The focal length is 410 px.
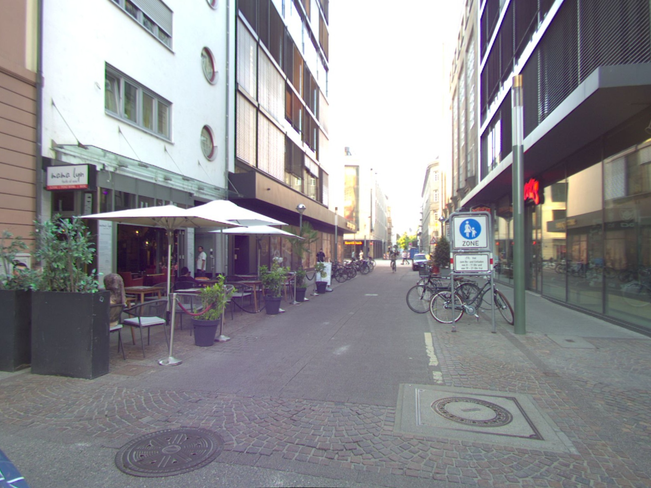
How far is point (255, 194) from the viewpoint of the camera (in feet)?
53.0

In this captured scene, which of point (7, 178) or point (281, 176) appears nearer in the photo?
point (7, 178)

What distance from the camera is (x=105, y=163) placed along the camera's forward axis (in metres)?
9.65

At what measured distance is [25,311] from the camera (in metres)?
4.94

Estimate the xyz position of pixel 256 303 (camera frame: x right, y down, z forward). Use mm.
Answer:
(-2130, 1764, 12341)

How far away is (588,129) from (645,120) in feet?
2.94

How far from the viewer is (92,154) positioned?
9269 mm

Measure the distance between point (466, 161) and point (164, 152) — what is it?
2379 cm

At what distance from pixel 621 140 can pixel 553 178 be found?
15.8 ft

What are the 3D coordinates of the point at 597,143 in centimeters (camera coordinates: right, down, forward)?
(620, -223, 963)

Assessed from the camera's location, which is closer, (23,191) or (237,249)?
(23,191)

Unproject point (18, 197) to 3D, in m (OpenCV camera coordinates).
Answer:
(-5.82, -0.87, 7.40)

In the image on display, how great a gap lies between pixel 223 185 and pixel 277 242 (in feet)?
22.8

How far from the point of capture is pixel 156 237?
45.6 feet

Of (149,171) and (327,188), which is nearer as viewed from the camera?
(149,171)

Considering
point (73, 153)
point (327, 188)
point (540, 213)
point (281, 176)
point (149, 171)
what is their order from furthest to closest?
point (327, 188) → point (281, 176) → point (540, 213) → point (149, 171) → point (73, 153)

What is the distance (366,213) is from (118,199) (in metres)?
63.4

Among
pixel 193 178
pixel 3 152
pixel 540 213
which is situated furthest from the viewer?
pixel 540 213

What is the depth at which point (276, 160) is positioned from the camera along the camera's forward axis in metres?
22.0

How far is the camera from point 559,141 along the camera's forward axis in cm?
957

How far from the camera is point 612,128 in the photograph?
27.5 ft

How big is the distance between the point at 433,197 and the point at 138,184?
73337mm

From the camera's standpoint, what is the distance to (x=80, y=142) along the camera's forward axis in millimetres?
8144
